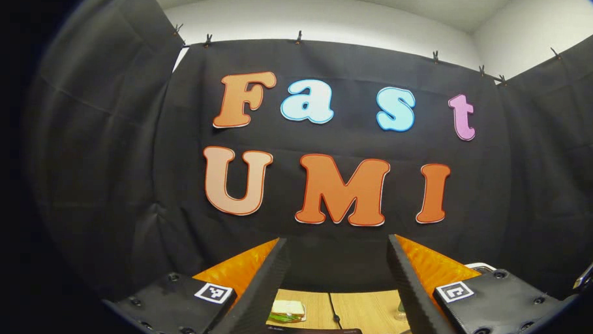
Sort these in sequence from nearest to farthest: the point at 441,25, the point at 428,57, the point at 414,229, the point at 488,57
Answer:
the point at 414,229, the point at 428,57, the point at 488,57, the point at 441,25

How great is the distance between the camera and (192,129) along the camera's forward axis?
35.08 inches

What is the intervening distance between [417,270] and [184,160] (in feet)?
3.20

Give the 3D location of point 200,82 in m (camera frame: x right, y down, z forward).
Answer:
(-0.526, -0.476, 0.936)

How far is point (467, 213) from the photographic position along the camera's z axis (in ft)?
2.06

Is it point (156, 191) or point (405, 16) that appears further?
point (405, 16)

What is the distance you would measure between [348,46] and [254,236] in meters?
1.14

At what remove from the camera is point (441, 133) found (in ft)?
2.39

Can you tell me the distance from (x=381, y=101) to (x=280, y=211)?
0.67 meters

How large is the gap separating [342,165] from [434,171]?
0.38m

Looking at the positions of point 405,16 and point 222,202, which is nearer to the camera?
point 222,202

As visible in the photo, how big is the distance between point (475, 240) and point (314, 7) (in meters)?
2.93

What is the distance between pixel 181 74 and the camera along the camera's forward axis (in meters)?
0.92

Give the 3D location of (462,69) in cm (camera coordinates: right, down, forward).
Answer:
(93.9, -62.2, 78.6)

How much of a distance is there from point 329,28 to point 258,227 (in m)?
2.23

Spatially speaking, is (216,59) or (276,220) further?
(216,59)

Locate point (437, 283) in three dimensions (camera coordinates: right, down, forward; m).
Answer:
(0.066, 0.071, 0.072)

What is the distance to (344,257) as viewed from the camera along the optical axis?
0.76 m

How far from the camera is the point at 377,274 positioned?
73.4 cm

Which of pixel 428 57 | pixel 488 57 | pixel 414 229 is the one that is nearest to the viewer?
pixel 414 229

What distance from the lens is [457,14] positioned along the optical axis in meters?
1.35

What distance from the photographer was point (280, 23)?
5.981 ft

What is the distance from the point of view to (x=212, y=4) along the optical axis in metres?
2.00
